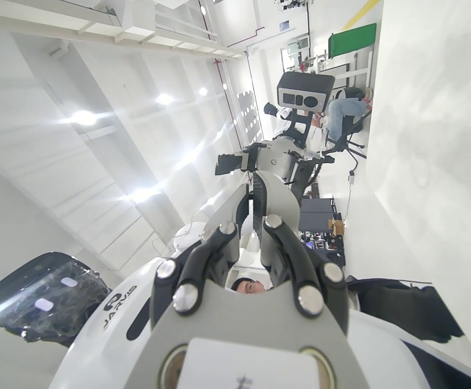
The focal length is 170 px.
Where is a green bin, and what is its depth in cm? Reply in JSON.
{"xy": [349, 41], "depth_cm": 196.7}
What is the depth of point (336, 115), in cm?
199.6
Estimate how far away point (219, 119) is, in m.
5.91
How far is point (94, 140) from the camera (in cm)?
322.9
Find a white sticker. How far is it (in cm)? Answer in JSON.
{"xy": [213, 364], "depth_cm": 4.5}
